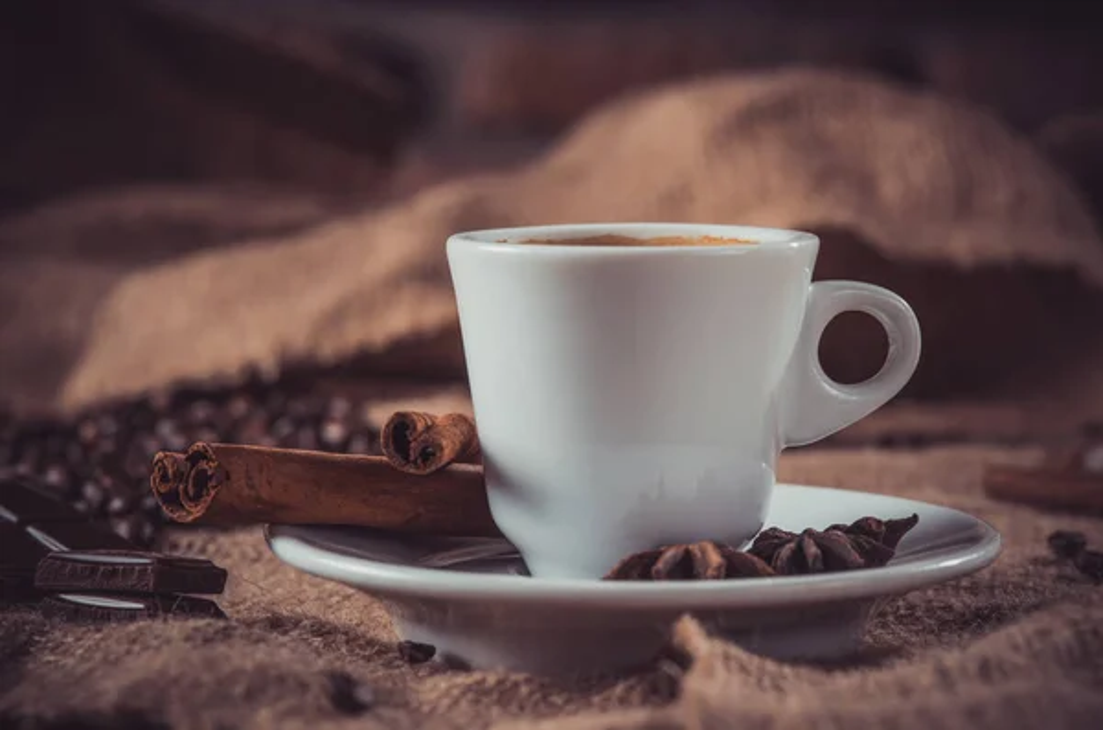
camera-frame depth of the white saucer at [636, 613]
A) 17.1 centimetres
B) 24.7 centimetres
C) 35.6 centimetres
C)
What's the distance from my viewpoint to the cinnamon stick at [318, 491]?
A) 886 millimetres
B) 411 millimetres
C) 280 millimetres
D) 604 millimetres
B)
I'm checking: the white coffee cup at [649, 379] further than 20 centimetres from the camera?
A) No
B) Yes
B)
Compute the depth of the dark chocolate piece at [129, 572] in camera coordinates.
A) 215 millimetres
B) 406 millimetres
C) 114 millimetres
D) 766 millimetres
B)
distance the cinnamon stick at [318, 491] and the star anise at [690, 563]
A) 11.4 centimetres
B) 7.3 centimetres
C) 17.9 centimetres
B)
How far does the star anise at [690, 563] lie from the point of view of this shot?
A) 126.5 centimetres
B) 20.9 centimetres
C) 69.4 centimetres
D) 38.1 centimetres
D)
